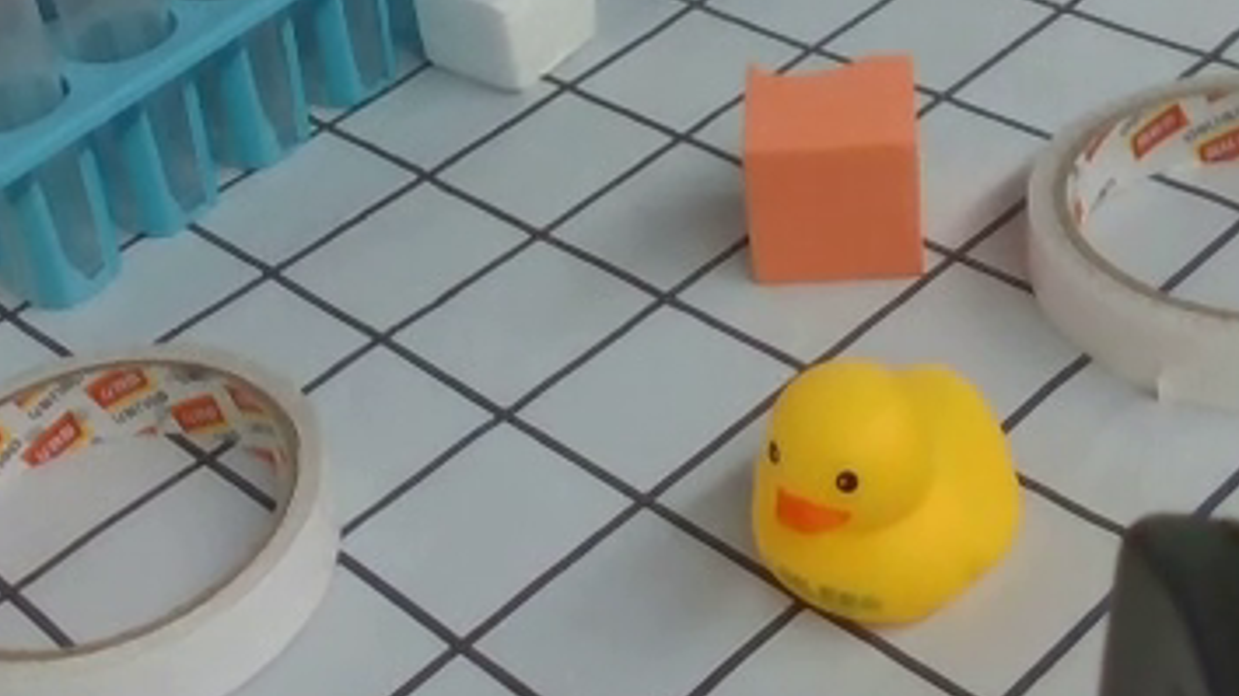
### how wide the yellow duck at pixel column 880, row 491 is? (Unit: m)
That'd be about 0.051m.

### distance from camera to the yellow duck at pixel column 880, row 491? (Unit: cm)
Depth: 37.6cm.

